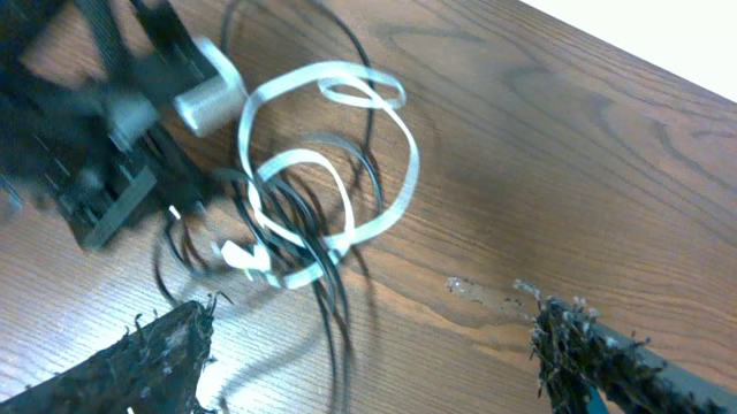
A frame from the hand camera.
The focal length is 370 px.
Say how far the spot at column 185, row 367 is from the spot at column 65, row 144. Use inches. about 6.3 in
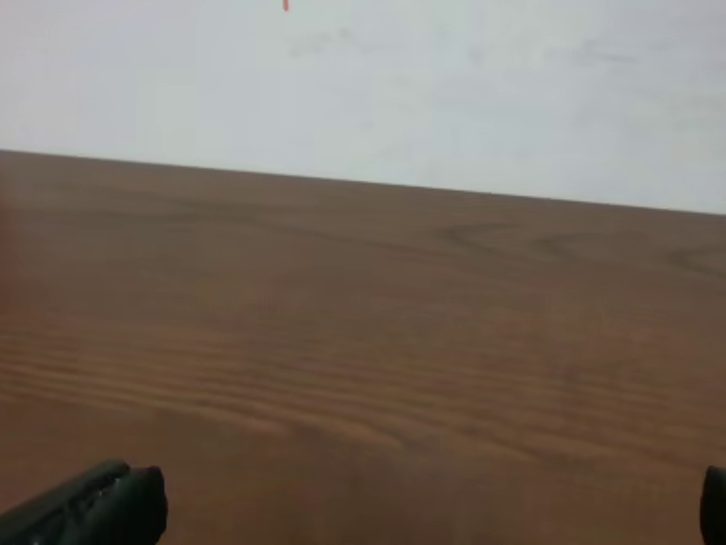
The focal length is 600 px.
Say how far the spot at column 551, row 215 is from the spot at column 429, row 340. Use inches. about 9.4 in
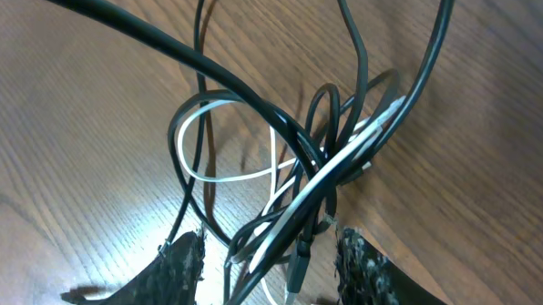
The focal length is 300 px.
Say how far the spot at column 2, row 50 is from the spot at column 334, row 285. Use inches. about 15.3 in
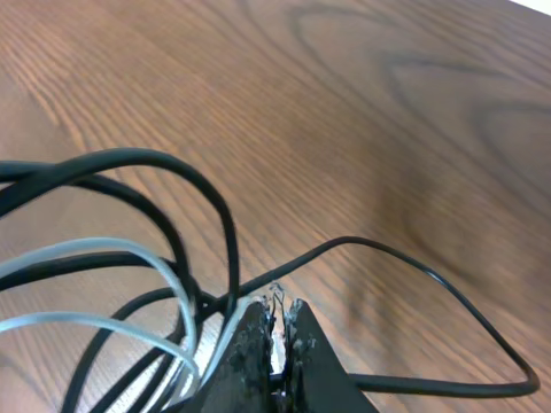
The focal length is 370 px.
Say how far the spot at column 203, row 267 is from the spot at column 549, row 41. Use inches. about 13.6 in
